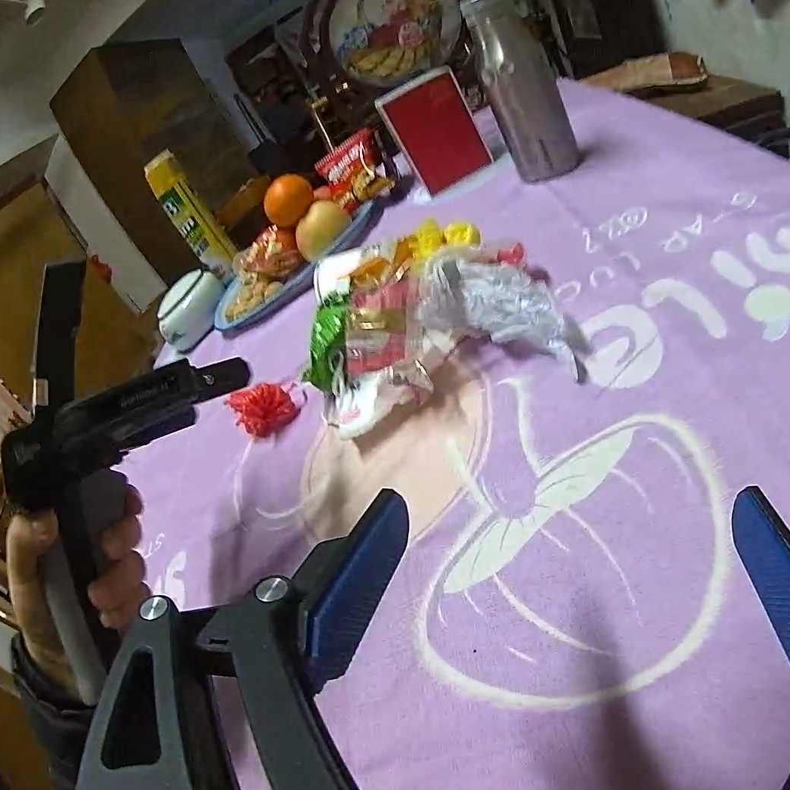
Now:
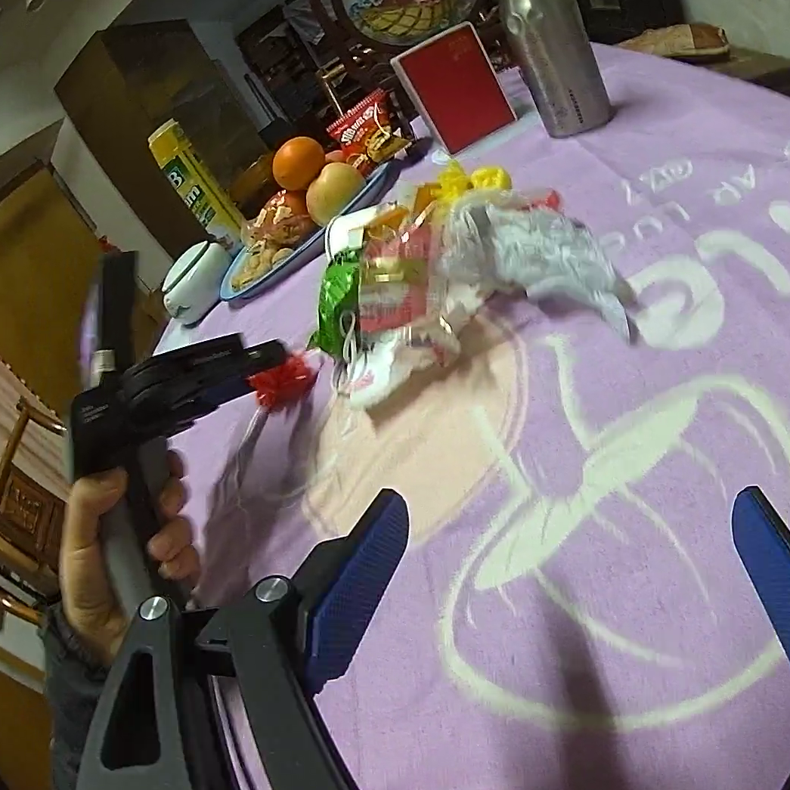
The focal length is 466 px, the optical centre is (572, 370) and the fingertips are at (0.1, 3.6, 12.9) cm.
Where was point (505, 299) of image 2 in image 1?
[474, 343]
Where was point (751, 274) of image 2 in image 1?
[688, 320]
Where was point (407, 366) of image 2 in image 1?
[389, 401]
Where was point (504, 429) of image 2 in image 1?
[471, 458]
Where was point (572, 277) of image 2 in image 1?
[530, 326]
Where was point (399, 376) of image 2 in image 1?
[382, 410]
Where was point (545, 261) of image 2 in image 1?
[506, 311]
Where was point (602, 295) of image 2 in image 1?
[555, 342]
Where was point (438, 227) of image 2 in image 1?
[415, 280]
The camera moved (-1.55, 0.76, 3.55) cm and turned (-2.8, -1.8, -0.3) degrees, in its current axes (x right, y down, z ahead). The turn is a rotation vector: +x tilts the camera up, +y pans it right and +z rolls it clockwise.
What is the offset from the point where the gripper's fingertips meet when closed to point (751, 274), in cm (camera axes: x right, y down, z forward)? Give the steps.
Match in image 1: (688, 320)
Lens distortion: too large to triangulate
Depth ~ 21.9 cm
Right of the camera ~ 9.0 cm
Down from the camera ~ -4.9 cm
From the fingertips = (right, down, depth) - fingertips = (9.0, -4.9, 21.9) - (0.1, 3.6, 12.9) = (8.9, -8.5, 9.0) cm
Between the fingers? no
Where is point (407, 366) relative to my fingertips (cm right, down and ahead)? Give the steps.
Match in image 1: (389, 401)
Lens distortion: too large to triangulate
Depth ~ 23.9 cm
Right of the camera ~ -8.8 cm
Down from the camera ~ -0.2 cm
From the fingertips = (right, down, depth) - fingertips = (-8.8, -0.2, 23.9) - (0.1, 3.6, 12.9) = (-8.9, -3.8, 11.0) cm
Between the fingers? no
